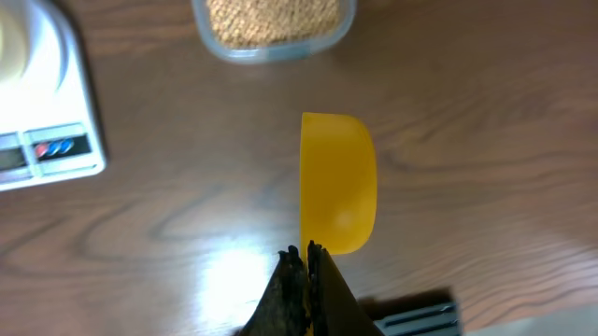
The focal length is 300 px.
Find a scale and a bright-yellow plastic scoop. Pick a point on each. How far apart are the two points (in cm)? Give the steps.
Scale: pixel (50, 144), depth: about 34.7 cm
Bright-yellow plastic scoop: pixel (339, 182), depth: about 10.8 cm
Offset in the image plane: about 30.1 cm
Depth offset = 34.7 - 10.8 = 23.9 cm
Distance = sqrt(offset in the image plane^2 + depth offset^2) = sqrt(30.1^2 + 23.9^2) = 38.4 cm
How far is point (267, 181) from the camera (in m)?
0.385
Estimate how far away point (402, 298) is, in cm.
40.5
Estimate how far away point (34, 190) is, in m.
0.368
